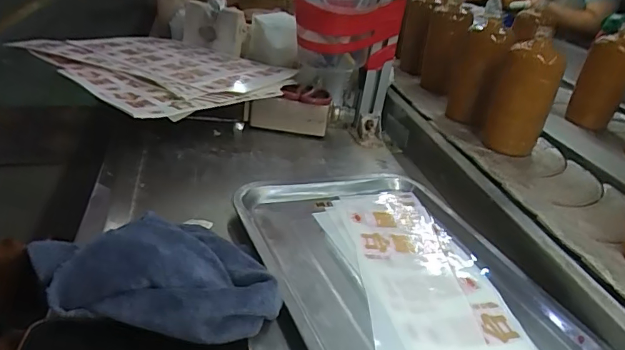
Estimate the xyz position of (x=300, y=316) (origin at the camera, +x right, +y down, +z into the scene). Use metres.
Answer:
(-0.010, 0.117, 0.378)

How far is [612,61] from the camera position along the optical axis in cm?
90.1

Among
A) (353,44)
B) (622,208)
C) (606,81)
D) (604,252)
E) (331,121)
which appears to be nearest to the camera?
(604,252)

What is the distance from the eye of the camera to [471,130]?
0.855 metres

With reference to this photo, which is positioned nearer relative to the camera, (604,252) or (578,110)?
(604,252)

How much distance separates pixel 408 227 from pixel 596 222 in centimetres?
24.6

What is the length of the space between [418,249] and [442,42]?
646 mm

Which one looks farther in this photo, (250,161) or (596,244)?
(250,161)

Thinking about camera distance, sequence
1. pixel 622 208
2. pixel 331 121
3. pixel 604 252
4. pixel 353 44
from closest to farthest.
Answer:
pixel 604 252
pixel 622 208
pixel 353 44
pixel 331 121

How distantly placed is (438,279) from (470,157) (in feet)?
0.952

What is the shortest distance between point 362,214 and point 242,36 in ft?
1.633

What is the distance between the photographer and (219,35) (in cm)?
84.9

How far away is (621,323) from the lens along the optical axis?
404 mm

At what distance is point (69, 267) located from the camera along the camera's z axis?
0.336m

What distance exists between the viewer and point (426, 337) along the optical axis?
1.324ft

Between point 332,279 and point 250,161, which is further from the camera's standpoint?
point 250,161

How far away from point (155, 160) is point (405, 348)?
0.402 metres

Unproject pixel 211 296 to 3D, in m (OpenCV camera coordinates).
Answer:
(-0.073, 0.088, 0.332)

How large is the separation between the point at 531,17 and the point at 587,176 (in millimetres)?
550

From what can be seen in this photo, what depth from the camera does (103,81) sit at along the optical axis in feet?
2.052

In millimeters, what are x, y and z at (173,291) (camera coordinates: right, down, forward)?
(-102, 86, 336)

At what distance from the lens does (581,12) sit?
209.2cm

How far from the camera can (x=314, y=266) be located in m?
0.460
